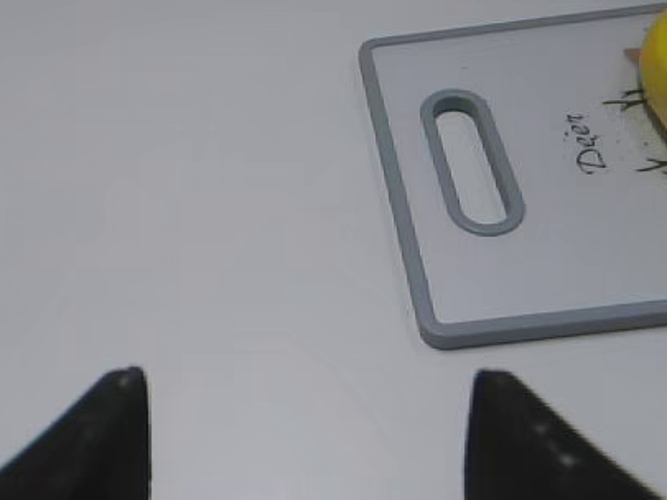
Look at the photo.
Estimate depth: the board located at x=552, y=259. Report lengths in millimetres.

I'd say 412 mm.

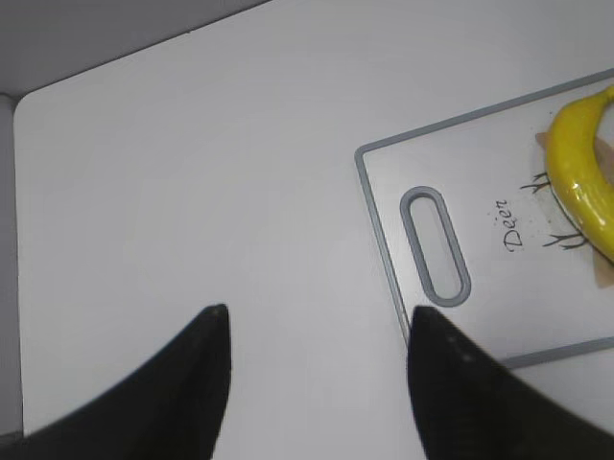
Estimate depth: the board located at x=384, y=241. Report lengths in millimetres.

I'd say 435 mm.

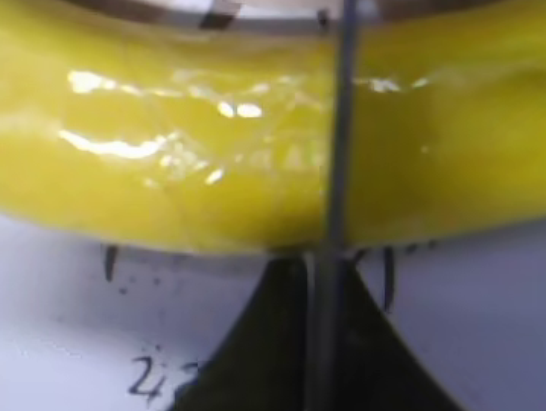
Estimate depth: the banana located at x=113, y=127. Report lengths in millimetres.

I'd say 100 mm.

